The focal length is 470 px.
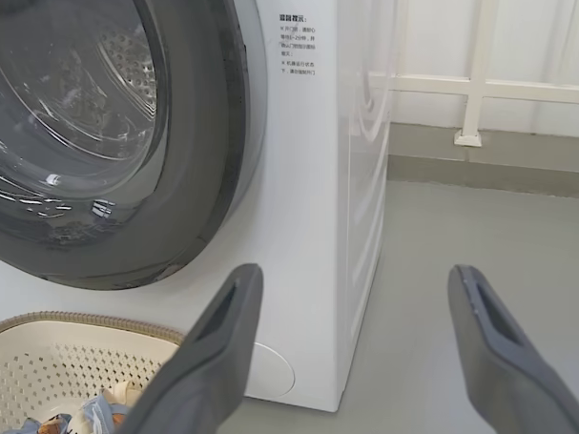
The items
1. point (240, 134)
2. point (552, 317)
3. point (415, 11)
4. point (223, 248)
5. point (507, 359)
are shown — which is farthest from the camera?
point (415, 11)

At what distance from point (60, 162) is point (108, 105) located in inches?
3.86

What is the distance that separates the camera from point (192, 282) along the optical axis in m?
0.534

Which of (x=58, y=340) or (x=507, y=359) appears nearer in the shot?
(x=507, y=359)

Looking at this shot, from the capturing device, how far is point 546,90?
1022mm

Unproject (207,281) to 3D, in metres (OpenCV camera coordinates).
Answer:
(-0.089, 0.070, 0.526)

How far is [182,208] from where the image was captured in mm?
427

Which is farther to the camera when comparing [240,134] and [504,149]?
[504,149]

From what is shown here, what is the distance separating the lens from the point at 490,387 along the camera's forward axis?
0.078 metres

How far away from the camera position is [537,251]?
889 millimetres

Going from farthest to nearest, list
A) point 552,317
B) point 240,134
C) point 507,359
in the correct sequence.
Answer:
point 552,317 > point 240,134 > point 507,359

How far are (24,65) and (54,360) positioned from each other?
366 mm

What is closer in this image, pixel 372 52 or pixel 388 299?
pixel 372 52

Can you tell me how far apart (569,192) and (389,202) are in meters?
0.444

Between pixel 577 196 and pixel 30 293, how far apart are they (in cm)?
112.0

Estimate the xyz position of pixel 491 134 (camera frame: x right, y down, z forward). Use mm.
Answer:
(547, -226, 1224)

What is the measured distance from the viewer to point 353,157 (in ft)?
1.499

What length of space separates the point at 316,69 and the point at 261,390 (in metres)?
0.406

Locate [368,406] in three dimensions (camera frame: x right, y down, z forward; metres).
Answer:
(0.103, 0.249, 0.618)

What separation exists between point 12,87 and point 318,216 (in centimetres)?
38.0

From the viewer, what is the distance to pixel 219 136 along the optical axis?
37.6cm

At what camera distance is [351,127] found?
1.401 feet

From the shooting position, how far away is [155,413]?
6.7 centimetres
